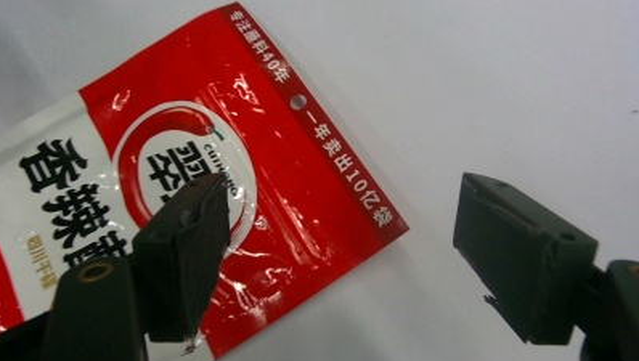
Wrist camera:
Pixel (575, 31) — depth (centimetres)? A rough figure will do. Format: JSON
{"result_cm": 19}
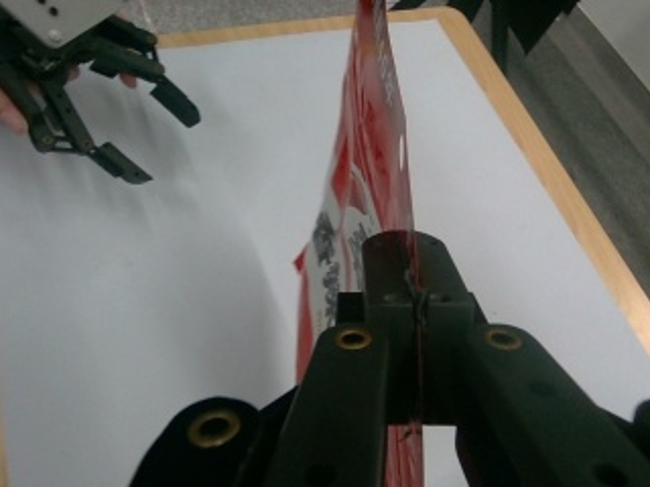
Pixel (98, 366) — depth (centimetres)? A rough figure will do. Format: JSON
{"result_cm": 32}
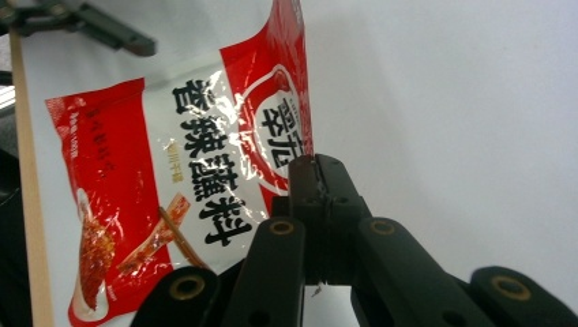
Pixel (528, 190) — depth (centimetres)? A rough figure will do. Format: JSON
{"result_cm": 16}
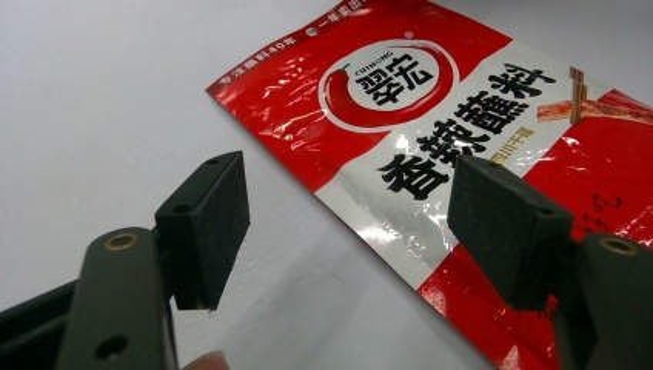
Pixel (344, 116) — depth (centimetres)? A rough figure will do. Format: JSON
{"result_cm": 17}
